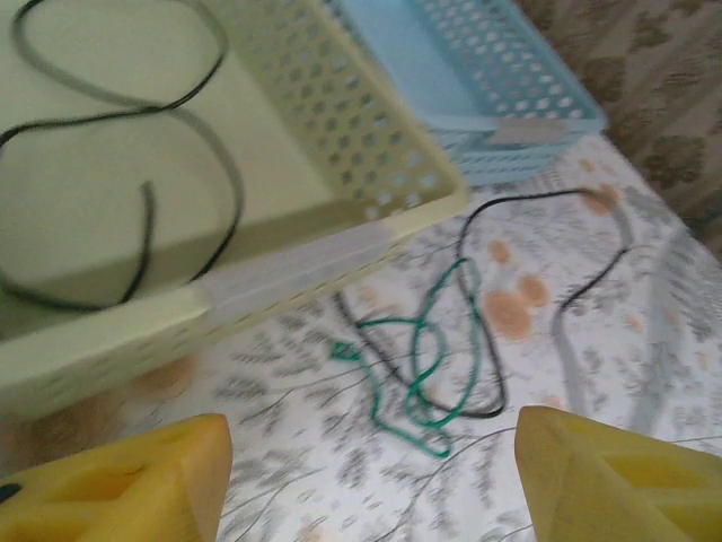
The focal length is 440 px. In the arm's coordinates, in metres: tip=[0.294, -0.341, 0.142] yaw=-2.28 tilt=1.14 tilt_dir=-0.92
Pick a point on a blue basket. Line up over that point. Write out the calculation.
Blue basket: at (469, 64)
Where the gripper would land: (251, 512)
Gap right in the image ≈ 0.150 m
Gap up in the image ≈ 0.401 m
Image right, in the arm's axes = (cos(yaw), sin(yaw)) = (cos(-2.28), sin(-2.28)) = (-0.651, -0.759)
Image up, in the arm's axes = (-sin(yaw), cos(yaw)) = (0.759, -0.651)
Move = gap right * image right + gap up * image up = 0.150 * (-0.651, -0.759) + 0.401 * (0.759, -0.651) = (0.207, -0.375) m
New position = tip + move = (0.294, -0.341) + (0.207, -0.375) = (0.501, -0.716) m
Distance to move = sqrt(0.207^2 + (-0.375)^2) = 0.428 m
Lined up to begin with (within 0.02 m)? 0.428 >= 0.02, so no
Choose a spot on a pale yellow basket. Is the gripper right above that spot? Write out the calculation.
Pale yellow basket: at (344, 174)
Where the gripper would land: (251, 512)
Gap right in the image ≈ 0.024 m
Gap up in the image ≈ 0.188 m
Image right, in the arm's axes = (cos(yaw), sin(yaw)) = (cos(-2.28), sin(-2.28)) = (-0.651, -0.759)
Image up, in the arm's axes = (-sin(yaw), cos(yaw)) = (0.759, -0.651)
Move = gap right * image right + gap up * image up = 0.024 * (-0.651, -0.759) + 0.188 * (0.759, -0.651) = (0.127, -0.141) m
New position = tip + move = (0.294, -0.341) + (0.127, -0.141) = (0.421, -0.482) m
Distance to move = sqrt(0.127^2 + (-0.141)^2) = 0.190 m
Lined up (within 0.02 m)? 0.190 >= 0.02, so no
